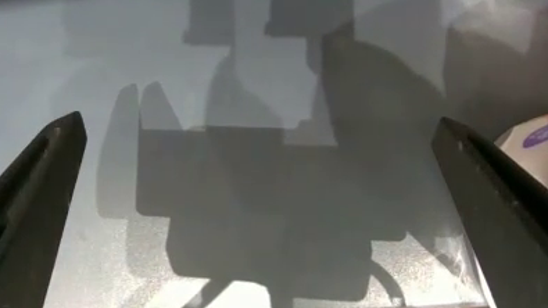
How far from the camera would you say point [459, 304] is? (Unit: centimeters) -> 15.8 cm or so.
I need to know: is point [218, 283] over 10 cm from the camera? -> Yep
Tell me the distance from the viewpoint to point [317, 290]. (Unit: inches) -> The camera is 6.2 in from point [317, 290].
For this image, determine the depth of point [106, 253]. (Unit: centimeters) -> Looks like 16.0 cm.
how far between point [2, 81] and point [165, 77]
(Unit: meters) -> Close to 0.065 m.
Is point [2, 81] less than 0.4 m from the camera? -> Yep
